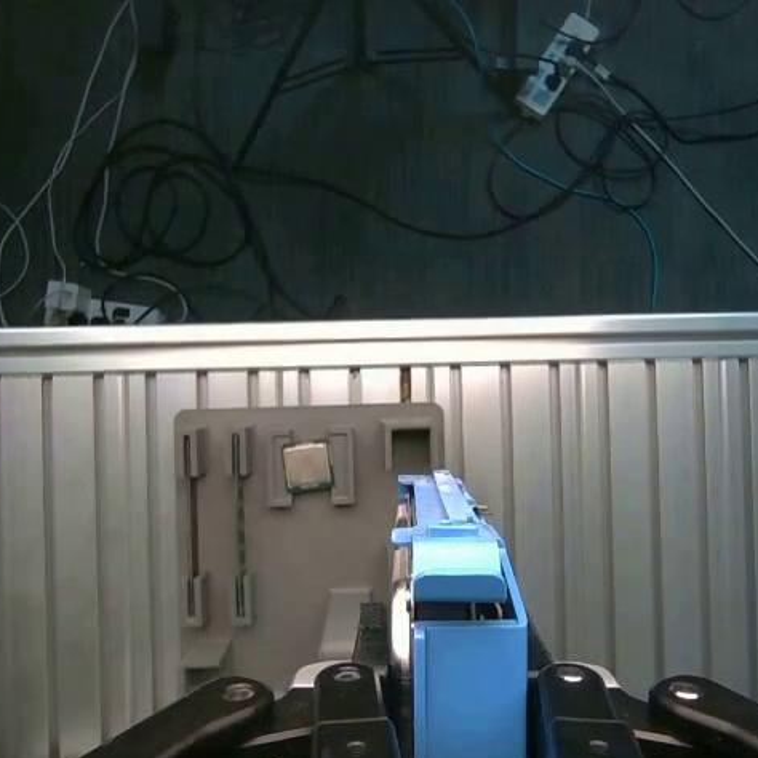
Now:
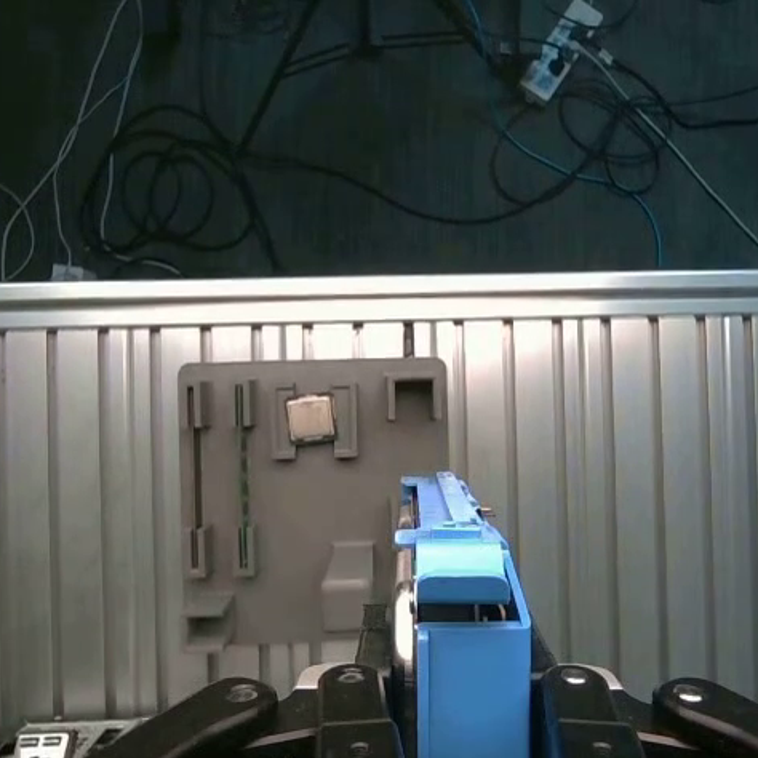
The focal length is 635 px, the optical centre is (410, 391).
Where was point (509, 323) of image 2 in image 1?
[506, 368]
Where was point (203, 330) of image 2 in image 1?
[200, 375]
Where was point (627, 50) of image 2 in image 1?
[624, 65]
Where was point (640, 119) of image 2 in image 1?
[636, 133]
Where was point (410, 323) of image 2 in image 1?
[407, 368]
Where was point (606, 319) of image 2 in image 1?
[604, 362]
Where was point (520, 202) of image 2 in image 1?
[517, 217]
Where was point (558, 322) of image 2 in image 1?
[556, 366]
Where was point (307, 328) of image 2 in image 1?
[304, 373]
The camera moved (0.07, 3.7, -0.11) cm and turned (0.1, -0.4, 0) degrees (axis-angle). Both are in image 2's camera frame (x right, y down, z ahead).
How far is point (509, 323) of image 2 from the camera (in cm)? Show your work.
Same point in image 1: (506, 368)
Lens distortion: small
Corrected for the turn = (506, 368) rotated by (-0.1, 0.4, 0) degrees = (511, 369)
Parallax in y = 369 - 323 = 46 px
Pixels from centre = 369 - 391 = -22 px
Depth = (focal length × move down - pixels from centre × move ahead) / parallax = (635 × 3.7 - (-22) × (-0.11)) / 46 = (2349.5 - 2.42) / 46 = 2347.08 / 46 = 51.0 cm
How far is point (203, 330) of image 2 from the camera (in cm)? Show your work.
Same point in image 1: (200, 375)
Lens distortion: small
Corrected for the turn = (200, 375) rotated by (-0.1, 0.4, 0) degrees = (205, 376)
Parallax in y = 376 - 330 = 46 px
Pixels from centre = 376 - 391 = -15 px
Depth = (focal length × move down - pixels from centre × move ahead) / parallax = (635 × 3.7 - (-15) × (-0.11)) / 46 = (2349.5 - 1.65) / 46 = 2347.85 / 46 = 51.0 cm
